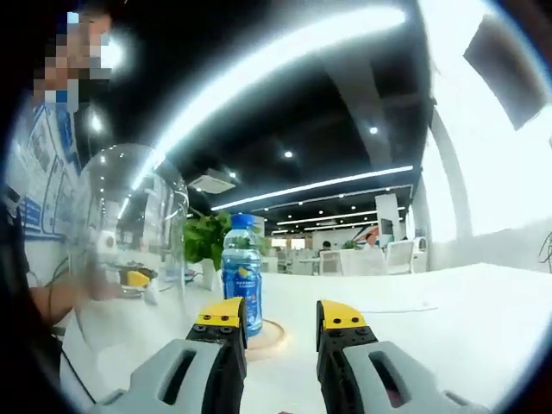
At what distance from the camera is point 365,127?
248.5 cm

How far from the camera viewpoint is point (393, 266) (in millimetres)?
1807

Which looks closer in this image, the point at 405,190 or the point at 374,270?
the point at 374,270

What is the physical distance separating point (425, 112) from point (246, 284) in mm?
3421

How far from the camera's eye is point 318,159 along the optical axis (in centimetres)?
346.1

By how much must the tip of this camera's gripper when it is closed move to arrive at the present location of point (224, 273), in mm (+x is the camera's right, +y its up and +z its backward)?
(-104, -41, -140)

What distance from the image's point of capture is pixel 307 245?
16.555 ft

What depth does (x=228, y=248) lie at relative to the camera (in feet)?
0.920

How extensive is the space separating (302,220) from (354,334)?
17.254 ft

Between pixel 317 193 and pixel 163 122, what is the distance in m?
3.991

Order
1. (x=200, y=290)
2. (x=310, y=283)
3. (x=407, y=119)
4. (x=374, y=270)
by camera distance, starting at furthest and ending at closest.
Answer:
(x=407, y=119), (x=374, y=270), (x=310, y=283), (x=200, y=290)

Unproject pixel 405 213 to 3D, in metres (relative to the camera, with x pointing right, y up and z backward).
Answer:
(4.141, -0.021, -5.190)

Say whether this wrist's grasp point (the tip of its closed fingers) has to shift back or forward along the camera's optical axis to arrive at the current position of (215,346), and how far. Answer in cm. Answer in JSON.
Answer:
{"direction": "back", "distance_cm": 7.9}

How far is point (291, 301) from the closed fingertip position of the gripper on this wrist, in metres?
0.476

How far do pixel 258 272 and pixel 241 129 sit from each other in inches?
115.38

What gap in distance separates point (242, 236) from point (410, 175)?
15.733 ft

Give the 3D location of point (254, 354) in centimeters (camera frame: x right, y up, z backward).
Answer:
(-4.0, -19.9, -19.8)

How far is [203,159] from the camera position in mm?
3412

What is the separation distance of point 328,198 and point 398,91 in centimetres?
355.2

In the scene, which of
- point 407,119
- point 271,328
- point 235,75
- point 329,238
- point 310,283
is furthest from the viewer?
point 329,238

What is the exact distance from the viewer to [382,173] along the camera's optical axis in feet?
11.661

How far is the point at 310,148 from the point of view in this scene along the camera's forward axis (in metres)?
3.197

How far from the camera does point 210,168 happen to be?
3.741 m

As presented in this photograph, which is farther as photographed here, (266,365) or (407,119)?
(407,119)

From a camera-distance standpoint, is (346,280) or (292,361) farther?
(346,280)

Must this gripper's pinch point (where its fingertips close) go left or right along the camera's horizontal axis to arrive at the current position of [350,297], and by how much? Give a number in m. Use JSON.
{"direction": "right", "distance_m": 0.215}

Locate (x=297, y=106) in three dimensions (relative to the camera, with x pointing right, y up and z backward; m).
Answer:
(0.213, 1.529, -2.309)
